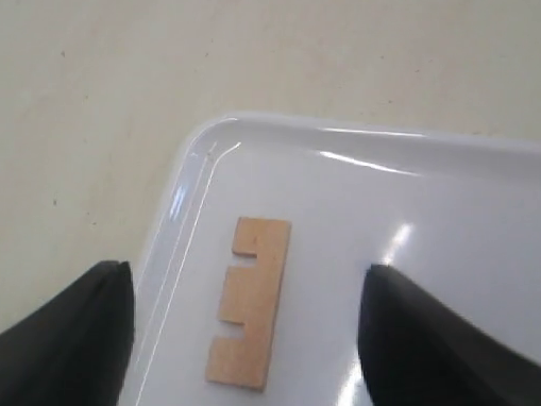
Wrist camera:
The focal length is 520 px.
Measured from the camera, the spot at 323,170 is 0.255 m away.
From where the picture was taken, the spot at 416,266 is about 0.228 m away.
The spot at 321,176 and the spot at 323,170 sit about 0.004 m from each other.
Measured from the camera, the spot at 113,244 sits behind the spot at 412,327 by 0.167 m.
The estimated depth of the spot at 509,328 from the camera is 0.212 m.
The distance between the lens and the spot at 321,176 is 0.254 m.
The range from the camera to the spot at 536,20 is 0.273 m.
